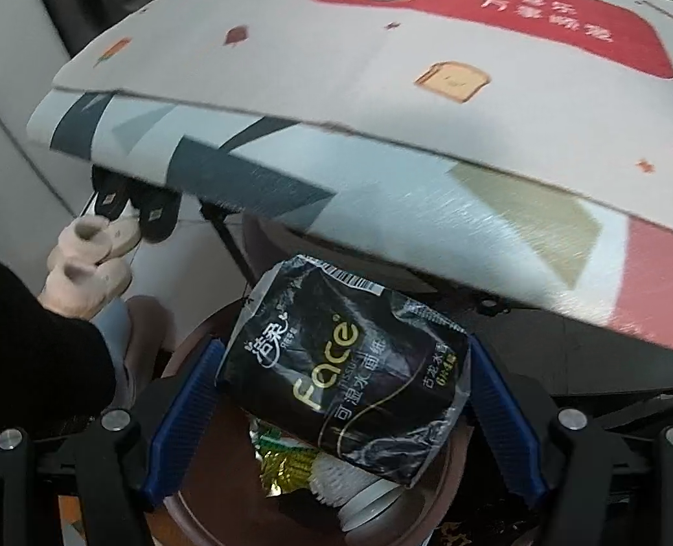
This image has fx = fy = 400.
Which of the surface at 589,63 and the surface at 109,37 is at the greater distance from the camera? the surface at 109,37
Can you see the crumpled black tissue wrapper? yes
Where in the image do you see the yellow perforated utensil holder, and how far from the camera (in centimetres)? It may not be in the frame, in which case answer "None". None
